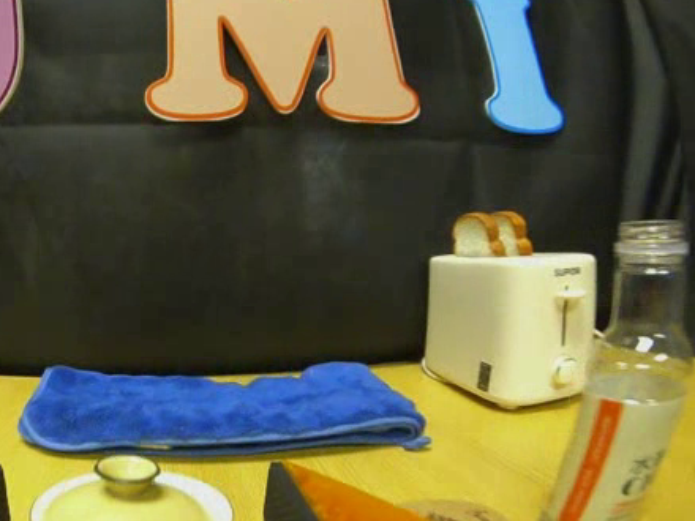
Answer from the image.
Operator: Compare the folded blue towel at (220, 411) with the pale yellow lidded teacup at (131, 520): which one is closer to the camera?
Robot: the pale yellow lidded teacup
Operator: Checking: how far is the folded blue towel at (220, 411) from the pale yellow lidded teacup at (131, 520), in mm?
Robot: 210 millimeters
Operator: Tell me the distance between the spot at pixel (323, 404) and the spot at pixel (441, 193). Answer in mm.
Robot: 367 millimeters
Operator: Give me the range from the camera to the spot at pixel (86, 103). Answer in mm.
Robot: 477 millimeters
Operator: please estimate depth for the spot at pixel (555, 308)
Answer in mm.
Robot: 452 millimeters
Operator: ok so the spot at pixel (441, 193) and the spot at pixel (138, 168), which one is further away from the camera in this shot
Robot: the spot at pixel (441, 193)
